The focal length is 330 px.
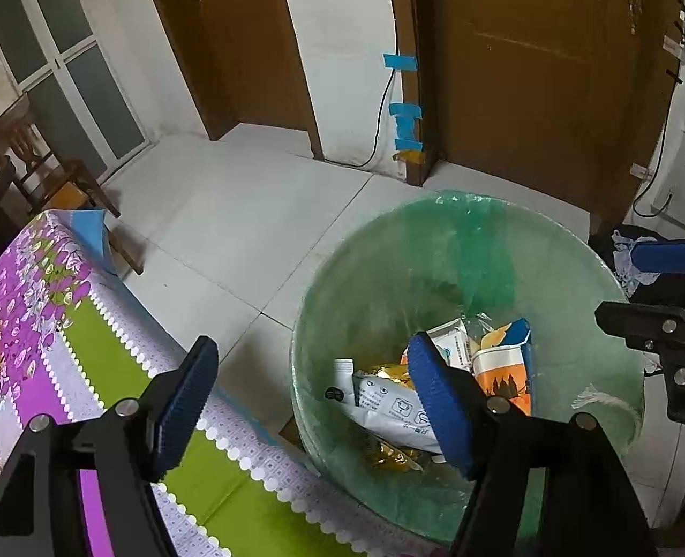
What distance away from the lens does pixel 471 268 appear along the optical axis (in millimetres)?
302

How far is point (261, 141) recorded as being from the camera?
178.6cm

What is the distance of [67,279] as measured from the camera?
25.0cm

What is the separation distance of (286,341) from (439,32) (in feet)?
4.160

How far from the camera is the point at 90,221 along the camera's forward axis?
45.1cm

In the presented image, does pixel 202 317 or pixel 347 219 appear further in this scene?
pixel 347 219

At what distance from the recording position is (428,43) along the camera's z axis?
93.8cm

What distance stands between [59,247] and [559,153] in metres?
1.547

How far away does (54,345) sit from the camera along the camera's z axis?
7.89 inches

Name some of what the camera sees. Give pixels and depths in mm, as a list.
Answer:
- table [226, 447]: 151 mm

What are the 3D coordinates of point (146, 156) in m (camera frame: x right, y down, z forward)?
(-1.448, -0.903, 2.003)

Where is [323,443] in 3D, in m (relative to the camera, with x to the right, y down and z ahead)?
(-0.009, 0.089, 0.161)

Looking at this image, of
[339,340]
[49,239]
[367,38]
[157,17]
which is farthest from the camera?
[157,17]

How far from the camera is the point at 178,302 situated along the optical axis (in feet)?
3.831

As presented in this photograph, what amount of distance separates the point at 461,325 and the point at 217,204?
4.690 feet

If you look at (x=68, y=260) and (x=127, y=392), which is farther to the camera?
(x=68, y=260)

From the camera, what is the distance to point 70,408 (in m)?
0.164

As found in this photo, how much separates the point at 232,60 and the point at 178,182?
2.648 ft
